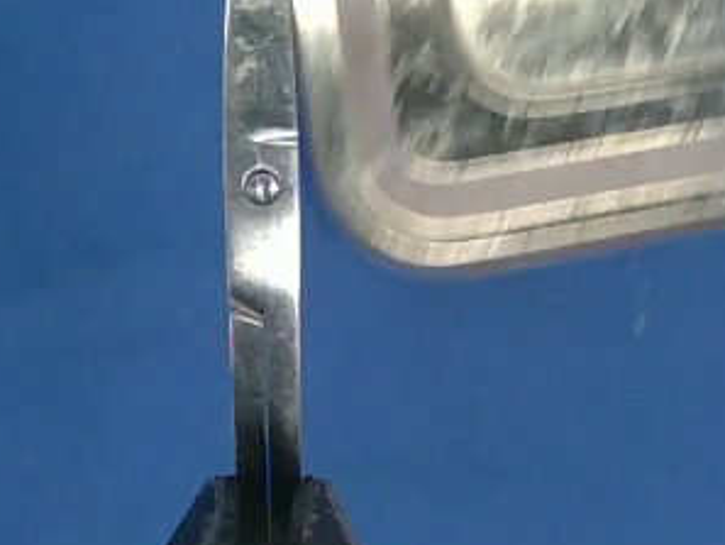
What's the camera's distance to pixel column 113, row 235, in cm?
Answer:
Pixel column 113, row 235 sits about 22.9 centimetres away.
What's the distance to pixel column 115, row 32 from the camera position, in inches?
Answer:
8.6 inches.
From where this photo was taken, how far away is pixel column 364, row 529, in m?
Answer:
Around 0.258 metres.
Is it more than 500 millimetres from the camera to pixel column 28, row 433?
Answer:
no
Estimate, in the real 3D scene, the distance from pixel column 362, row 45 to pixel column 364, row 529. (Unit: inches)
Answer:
5.0 inches
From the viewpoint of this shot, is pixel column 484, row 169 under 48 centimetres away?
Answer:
yes
